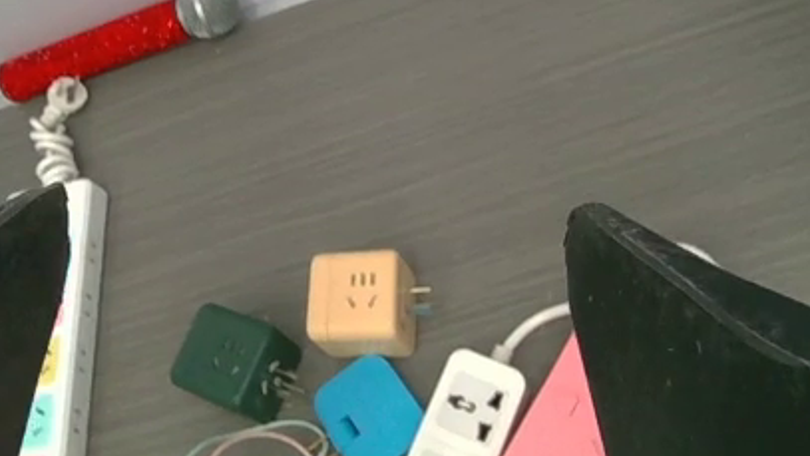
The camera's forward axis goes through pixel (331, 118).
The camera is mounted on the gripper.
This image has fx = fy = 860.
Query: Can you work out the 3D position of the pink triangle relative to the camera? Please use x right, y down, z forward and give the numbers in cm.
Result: 11.9, 17.9, 46.9
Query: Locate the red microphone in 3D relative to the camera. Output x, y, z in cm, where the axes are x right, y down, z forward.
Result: -18.2, -6.5, 74.5
